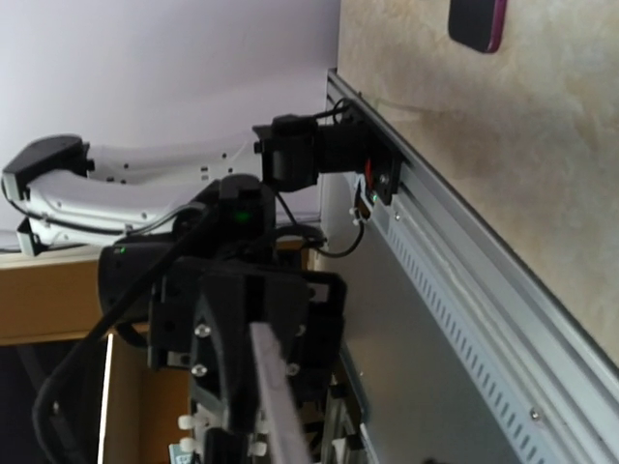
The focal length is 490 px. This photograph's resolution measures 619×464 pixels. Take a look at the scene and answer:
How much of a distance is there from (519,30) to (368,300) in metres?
0.450

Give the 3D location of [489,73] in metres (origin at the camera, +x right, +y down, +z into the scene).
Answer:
(0.140, -0.120, 0.350)

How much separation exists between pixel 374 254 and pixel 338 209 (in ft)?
0.537

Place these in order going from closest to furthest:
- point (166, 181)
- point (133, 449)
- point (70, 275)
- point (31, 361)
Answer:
1. point (166, 181)
2. point (70, 275)
3. point (31, 361)
4. point (133, 449)

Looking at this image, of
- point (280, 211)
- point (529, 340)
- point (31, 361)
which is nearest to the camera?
point (529, 340)

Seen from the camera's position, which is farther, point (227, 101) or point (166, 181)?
point (227, 101)

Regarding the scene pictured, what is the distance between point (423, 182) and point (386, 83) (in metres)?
0.142

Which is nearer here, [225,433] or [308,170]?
[225,433]

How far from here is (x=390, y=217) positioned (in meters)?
0.576

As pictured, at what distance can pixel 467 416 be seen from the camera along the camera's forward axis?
427 millimetres

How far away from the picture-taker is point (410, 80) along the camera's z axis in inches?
19.31

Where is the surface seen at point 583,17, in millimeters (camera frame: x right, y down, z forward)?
(161, -123, 248)

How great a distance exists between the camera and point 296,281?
9.49 inches

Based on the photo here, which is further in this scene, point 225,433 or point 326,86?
point 326,86

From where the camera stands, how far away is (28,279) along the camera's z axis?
5.108ft

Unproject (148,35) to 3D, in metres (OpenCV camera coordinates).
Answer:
(-0.233, -0.295, 0.689)

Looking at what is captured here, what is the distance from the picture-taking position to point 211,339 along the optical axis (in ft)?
0.753

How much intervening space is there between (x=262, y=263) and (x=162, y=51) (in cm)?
54.1

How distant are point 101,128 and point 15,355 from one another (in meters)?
4.426

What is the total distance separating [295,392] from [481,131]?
24.9cm

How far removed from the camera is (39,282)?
156.3 centimetres

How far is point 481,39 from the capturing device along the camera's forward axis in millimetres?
341

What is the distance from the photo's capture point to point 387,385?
0.642 meters
